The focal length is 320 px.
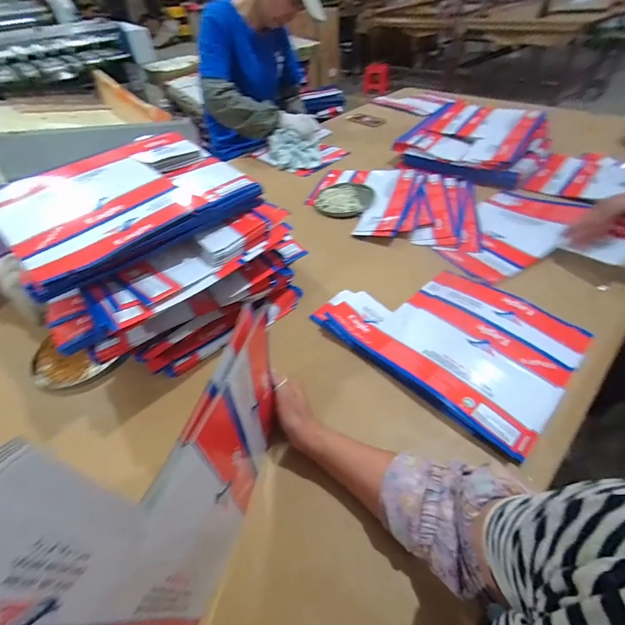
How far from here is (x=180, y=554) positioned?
0.261 m

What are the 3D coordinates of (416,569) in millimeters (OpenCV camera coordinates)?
(111, 274, 345)

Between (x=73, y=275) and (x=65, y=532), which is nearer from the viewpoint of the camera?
(x=65, y=532)

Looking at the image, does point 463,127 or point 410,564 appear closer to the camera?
point 410,564

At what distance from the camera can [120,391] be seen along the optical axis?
533mm

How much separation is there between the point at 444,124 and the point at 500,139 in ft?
0.691

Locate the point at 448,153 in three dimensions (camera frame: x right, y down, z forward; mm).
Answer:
(402, -471, 958)

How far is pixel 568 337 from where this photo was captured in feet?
1.819

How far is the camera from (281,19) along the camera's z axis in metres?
1.101

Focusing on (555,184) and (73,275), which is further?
(555,184)

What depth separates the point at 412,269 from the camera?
2.386 feet

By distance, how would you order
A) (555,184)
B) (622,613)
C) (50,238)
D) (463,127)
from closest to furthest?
1. (622,613)
2. (50,238)
3. (555,184)
4. (463,127)

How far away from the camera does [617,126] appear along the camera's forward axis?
99.7cm

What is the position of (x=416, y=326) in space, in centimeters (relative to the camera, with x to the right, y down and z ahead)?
(18.3, 2.4, 56.8)

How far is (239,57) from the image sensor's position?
110.9cm

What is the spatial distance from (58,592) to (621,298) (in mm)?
736

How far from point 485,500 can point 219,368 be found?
10.89 inches

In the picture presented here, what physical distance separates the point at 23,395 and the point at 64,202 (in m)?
0.320

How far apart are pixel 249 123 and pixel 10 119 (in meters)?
1.765

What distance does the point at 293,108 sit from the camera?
140.9cm

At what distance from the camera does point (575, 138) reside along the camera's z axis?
1.176 m

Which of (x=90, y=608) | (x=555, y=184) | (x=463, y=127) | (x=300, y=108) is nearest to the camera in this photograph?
(x=90, y=608)

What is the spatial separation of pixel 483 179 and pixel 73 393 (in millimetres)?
1088
